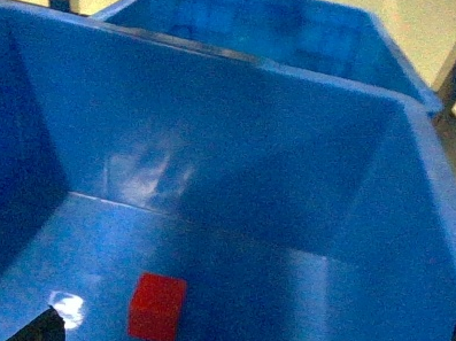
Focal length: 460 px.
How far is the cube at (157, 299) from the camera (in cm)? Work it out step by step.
Physical size ≈ 4.9 cm
Opposite edges: (147, 340), (164, 275)
Size in the image = √((164 - 147)² + (340 - 275)²) = 67 px
Distance from the camera = focal length · physical size / size in the image = 460 · 4.9 / 67 = 33.6 cm
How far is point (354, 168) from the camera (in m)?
0.386
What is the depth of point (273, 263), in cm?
43.2
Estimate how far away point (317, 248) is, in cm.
44.4
